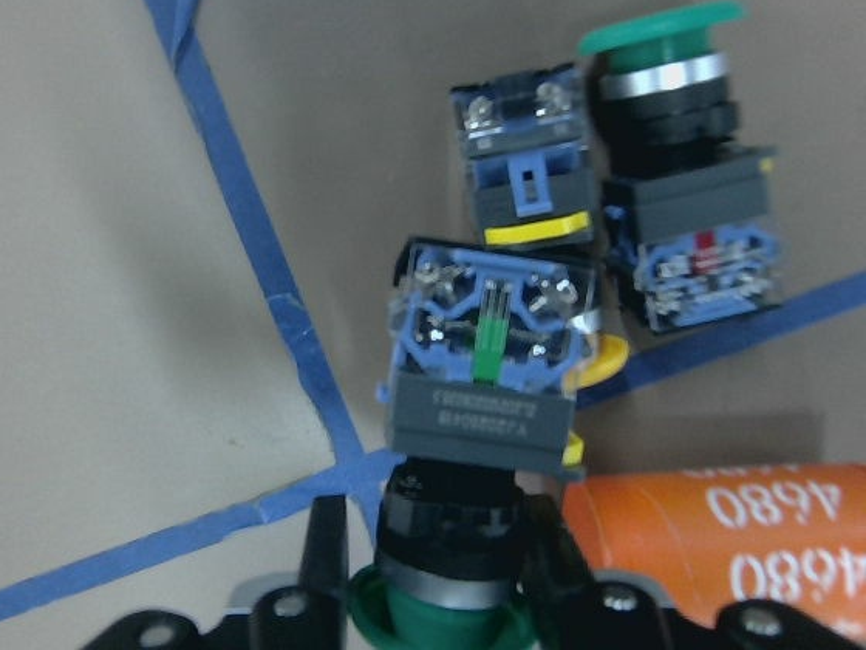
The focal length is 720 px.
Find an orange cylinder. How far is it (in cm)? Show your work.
Location: (722, 534)
Opposite edges: (714, 468), (714, 615)
Size in the image = 615 - 468 = 147 px
Actual size ≈ 3.9 cm
Depth = focal length · actual size / size in the image = 720 · 3.9 / 147 = 19.1 cm
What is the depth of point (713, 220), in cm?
17.5
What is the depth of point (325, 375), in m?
0.21
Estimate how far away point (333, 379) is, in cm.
21.3
